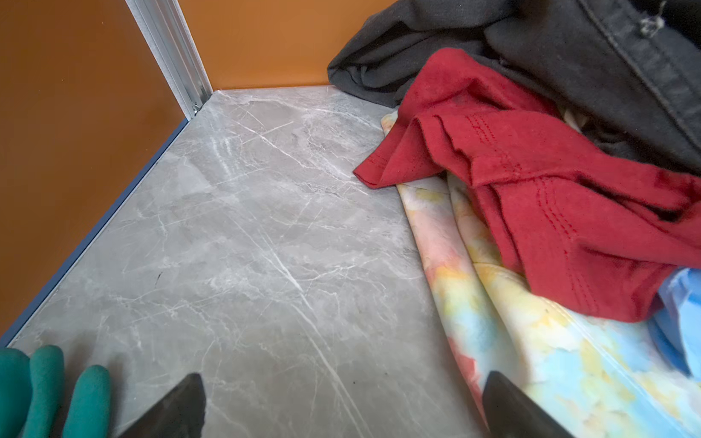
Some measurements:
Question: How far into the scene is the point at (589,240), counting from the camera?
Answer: 12.8 centimetres

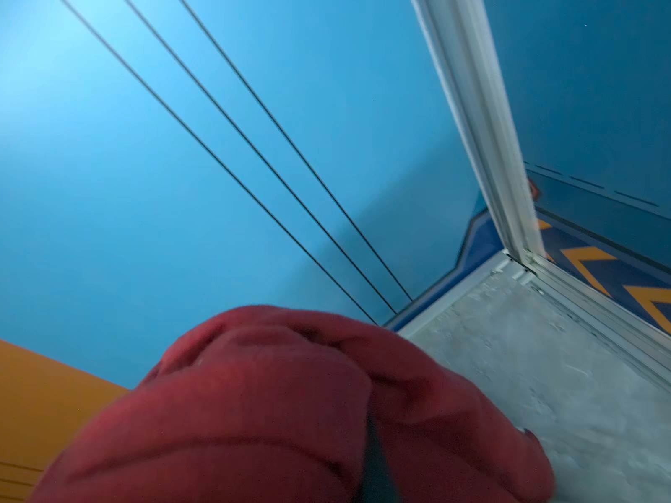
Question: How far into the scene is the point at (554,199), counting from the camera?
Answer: 35.4 centimetres

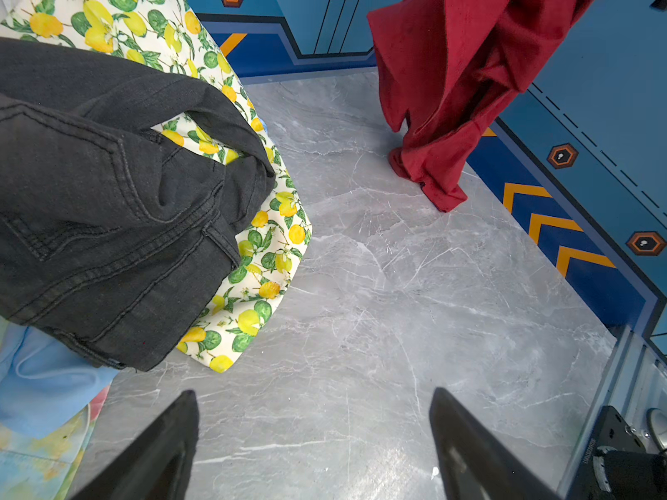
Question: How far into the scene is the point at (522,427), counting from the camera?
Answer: 38.7 centimetres

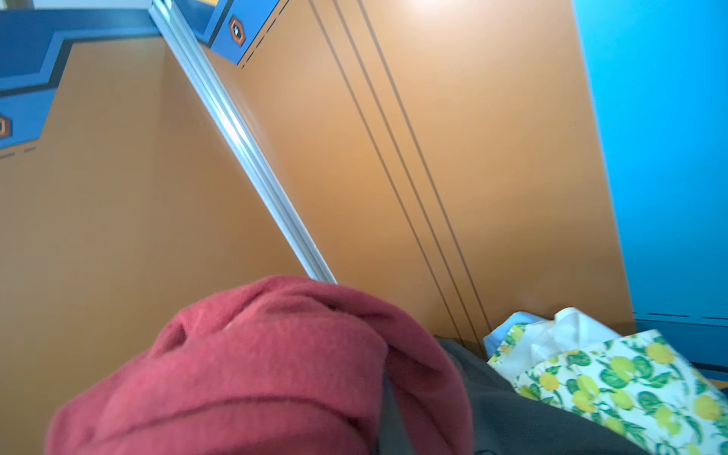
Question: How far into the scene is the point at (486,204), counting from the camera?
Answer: 39.7 centimetres

